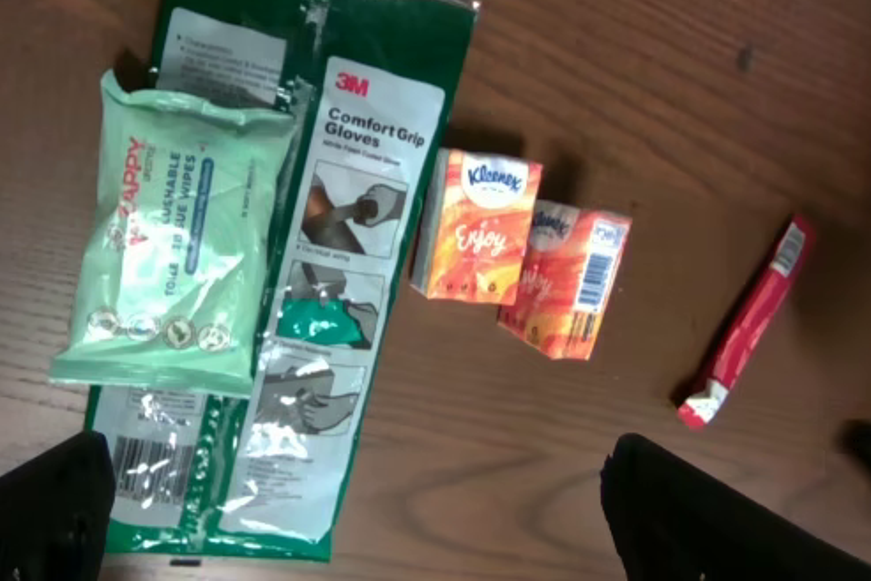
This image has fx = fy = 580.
After turning the image a quarter turn counterclockwise, would the green glove pack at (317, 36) sit above or below the barcode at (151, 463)? Answer: above
Starting at the green glove pack in the picture, which direction, left or right, leads horizontally to the barcode? Answer: left
With a dark bar growing down from the image's top, would the barcode stay uncovered longer than the green glove pack? Answer: yes
